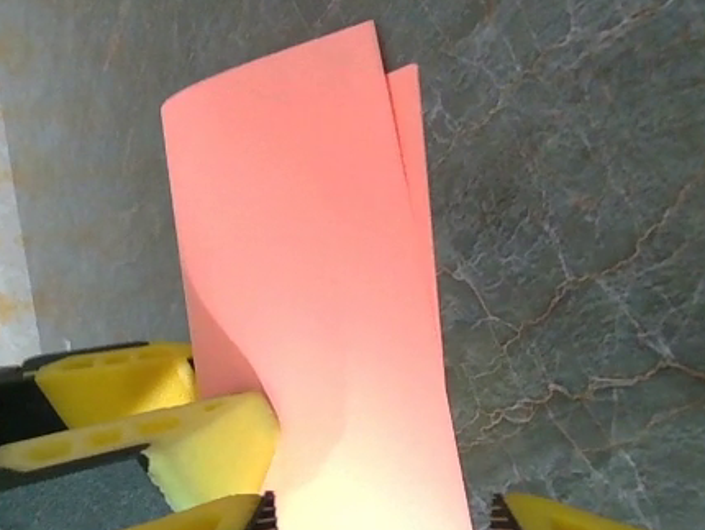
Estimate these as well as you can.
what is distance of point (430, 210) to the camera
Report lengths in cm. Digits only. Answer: 15.1
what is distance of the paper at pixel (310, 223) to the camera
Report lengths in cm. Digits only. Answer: 17.1
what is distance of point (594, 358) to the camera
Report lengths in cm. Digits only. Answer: 11.7
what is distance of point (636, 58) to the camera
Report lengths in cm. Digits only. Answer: 10.5
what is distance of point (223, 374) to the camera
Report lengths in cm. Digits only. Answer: 18.8
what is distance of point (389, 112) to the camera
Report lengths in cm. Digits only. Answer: 15.5
